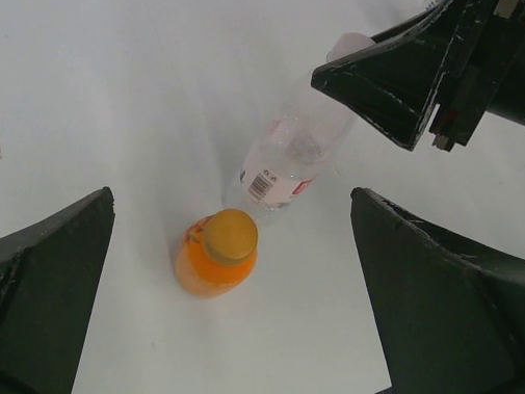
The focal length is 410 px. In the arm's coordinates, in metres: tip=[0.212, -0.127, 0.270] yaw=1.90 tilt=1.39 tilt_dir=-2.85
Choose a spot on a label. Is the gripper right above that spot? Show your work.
Label: at (264, 185)
Going straight down, the gripper lands at: (172, 302)
Error right in the picture ≈ 0.071 m
Error up in the picture ≈ 0.092 m
Picture right, in the arm's axes = (cos(yaw), sin(yaw)) = (cos(1.90), sin(1.90)) = (-0.323, 0.946)
Picture up, in the arm's axes = (-sin(yaw), cos(yaw)) = (-0.946, -0.323)
Move = error right × picture right + error up × picture up = 0.071 × (-0.323, 0.946) + 0.092 × (-0.946, -0.323) = (-0.110, 0.037) m
Target = tip + move = (0.212, -0.127) + (-0.110, 0.037) = (0.102, -0.090) m
Length of the move = √((-0.110)² + 0.037²) = 0.116 m
Lined up (within 0.02 m)? 0.116 ≥ 0.02, so no
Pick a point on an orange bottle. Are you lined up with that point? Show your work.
Orange bottle: at (215, 259)
Going straight down, the gripper lands at: (172, 302)
Error right in the picture ≈ 0.022 m
Error up in the picture ≈ 0.016 m
Picture right, in the arm's axes = (cos(yaw), sin(yaw)) = (cos(1.90), sin(1.90)) = (-0.323, 0.946)
Picture up, in the arm's axes = (-sin(yaw), cos(yaw)) = (-0.946, -0.323)
Move = error right × picture right + error up × picture up = 0.022 × (-0.323, 0.946) + 0.016 × (-0.946, -0.323) = (-0.022, 0.016) m
Target = tip + move = (0.212, -0.127) + (-0.022, 0.016) = (0.190, -0.111) m
Length of the move = √((-0.022)² + 0.016²) = 0.027 m
Lined up (within 0.02 m)? 0.027 ≥ 0.02, so no
